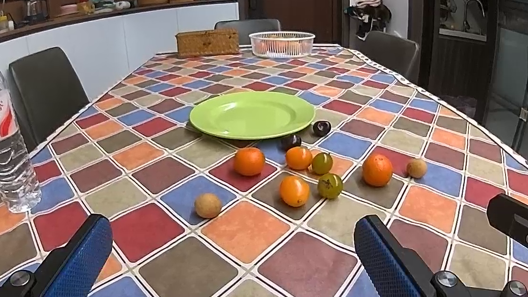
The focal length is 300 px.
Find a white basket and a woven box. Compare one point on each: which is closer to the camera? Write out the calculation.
White basket: at (288, 44), depth ≈ 101.4 cm
Woven box: at (200, 41), depth ≈ 112.4 cm
Compare the depths: 101.4 < 112.4
Closer: white basket
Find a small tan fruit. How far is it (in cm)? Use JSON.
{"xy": [208, 206], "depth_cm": 28.7}
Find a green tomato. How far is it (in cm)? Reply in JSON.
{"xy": [331, 184], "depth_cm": 30.0}
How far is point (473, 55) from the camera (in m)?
1.767
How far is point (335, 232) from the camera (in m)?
0.261
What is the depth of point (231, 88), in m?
0.707
